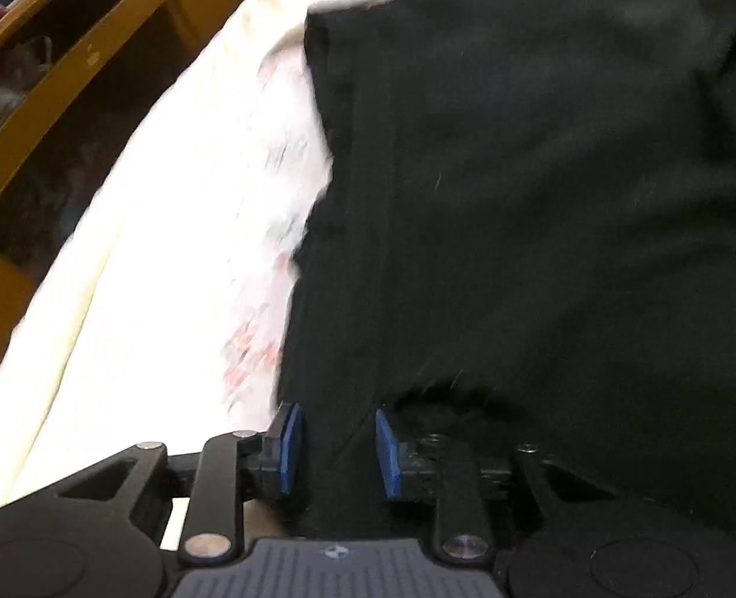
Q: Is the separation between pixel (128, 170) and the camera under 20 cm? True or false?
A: false
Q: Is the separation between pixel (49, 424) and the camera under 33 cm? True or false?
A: true
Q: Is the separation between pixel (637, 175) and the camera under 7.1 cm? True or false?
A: false
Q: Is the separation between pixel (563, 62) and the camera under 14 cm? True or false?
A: false
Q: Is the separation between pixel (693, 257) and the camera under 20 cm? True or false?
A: true
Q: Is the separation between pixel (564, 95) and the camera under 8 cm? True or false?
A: false
